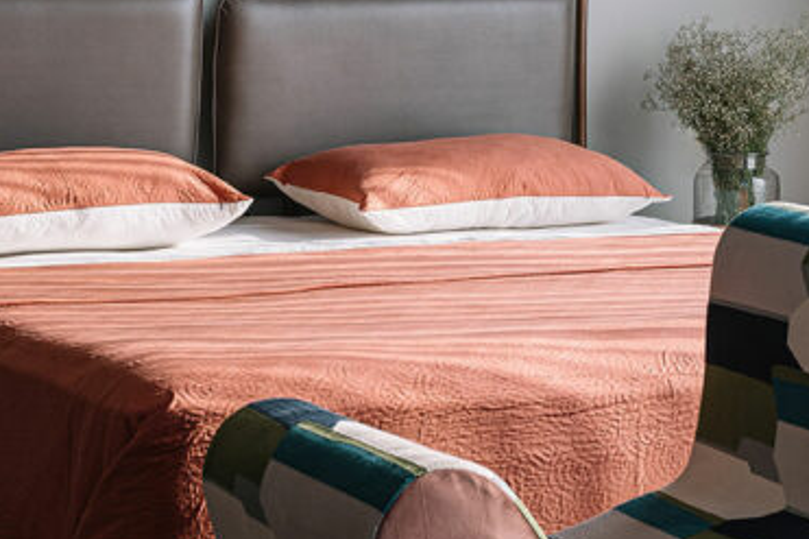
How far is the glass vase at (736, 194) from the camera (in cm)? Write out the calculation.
Endpoints: (692, 190), (780, 190)
Physical size ≈ 19.5 cm
Size in the image = 780 − 692 = 88 px
Focal length ≈ 2390 px
Depth = focal length × physical size / size in the image = 2390 × 19.5 / 88 = 529.6 cm
